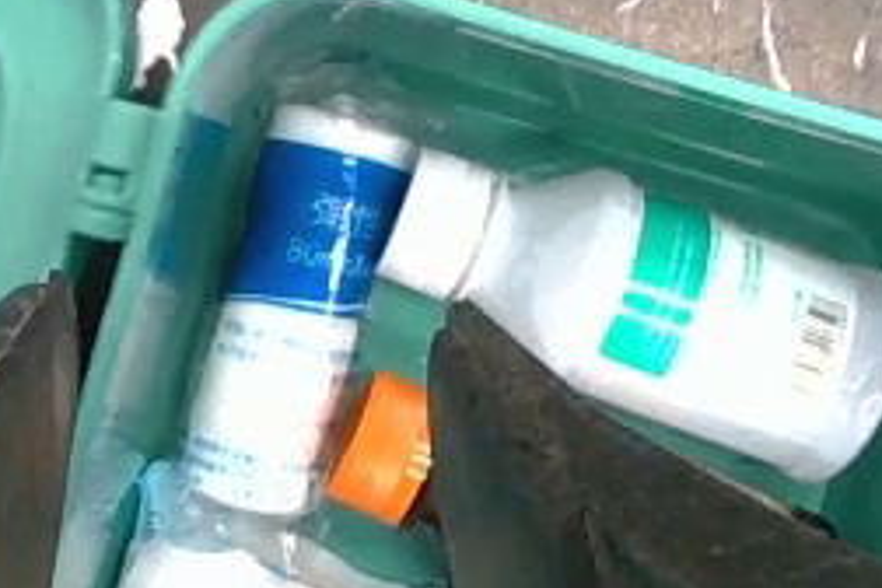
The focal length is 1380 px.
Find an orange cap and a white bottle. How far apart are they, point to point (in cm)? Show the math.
Orange cap: pixel (383, 463), depth ≈ 27.3 cm
White bottle: pixel (750, 341), depth ≈ 26.0 cm
Difference in the image plane ≈ 7.3 cm
Depth difference = 27.3 − 26.0 = 1.3 cm
Distance = √(difference in the image plane² + depth difference²) = √(7.3² + 1.3²) = 7.4 cm
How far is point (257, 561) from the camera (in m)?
0.277
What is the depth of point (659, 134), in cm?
25.3
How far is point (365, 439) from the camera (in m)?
0.275
